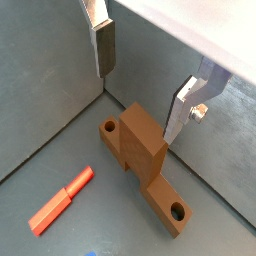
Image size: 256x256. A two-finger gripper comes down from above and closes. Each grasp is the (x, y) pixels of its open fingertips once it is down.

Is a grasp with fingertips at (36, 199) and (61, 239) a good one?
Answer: Yes

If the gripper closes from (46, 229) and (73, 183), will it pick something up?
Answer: No

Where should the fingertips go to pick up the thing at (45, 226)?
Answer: [[59, 188], [73, 212]]

